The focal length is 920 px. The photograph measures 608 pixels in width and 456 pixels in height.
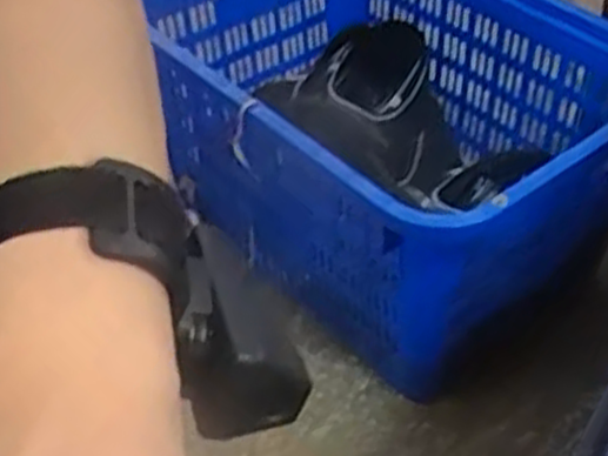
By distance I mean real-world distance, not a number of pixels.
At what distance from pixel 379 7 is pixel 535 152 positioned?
1.124ft

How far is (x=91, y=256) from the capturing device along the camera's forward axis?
0.239 metres

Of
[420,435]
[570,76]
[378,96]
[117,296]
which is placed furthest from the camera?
[378,96]

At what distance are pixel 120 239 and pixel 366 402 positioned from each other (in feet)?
3.060

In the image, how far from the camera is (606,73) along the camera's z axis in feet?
3.723

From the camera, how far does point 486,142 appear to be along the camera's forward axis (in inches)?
52.90

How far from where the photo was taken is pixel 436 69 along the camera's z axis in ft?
4.510

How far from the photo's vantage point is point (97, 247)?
0.790 ft

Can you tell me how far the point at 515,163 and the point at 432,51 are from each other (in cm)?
21.4

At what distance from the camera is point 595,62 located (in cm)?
114.3

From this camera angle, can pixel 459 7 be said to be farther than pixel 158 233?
Yes

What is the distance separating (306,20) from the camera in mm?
1421

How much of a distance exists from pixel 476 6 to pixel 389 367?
50.9 cm

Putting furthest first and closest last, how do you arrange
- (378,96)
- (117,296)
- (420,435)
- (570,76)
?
(378,96) → (570,76) → (420,435) → (117,296)

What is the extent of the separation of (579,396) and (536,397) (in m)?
0.052

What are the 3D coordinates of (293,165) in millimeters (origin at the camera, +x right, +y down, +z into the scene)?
(-11, -70, 1026)

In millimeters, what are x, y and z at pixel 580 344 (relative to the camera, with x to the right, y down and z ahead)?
(350, 148, 1149)

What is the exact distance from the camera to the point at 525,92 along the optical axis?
1.264 meters

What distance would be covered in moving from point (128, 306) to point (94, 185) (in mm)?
36

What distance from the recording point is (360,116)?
1325mm

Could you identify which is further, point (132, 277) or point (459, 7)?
point (459, 7)

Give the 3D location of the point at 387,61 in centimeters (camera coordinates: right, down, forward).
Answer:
(12.9, -25.6, 142.1)

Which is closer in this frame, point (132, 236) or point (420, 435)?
point (132, 236)
